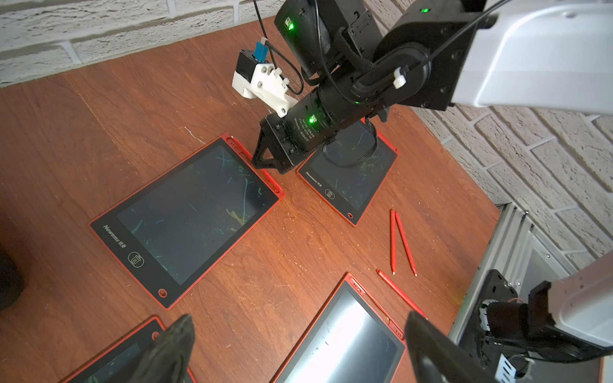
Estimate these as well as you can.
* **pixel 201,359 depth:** 26.0 cm.
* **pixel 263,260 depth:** 31.9 cm.
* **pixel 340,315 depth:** 32.6 cm.
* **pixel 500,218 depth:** 52.4 cm.
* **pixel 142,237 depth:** 28.1 cm.
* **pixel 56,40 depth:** 30.6 cm.
